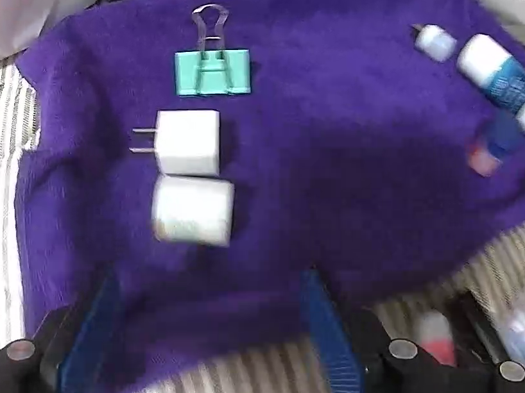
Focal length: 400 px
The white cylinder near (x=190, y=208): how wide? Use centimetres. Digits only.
3.3
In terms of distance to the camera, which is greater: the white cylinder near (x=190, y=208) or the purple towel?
purple towel
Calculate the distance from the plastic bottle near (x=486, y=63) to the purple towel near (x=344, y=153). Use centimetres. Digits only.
13.5
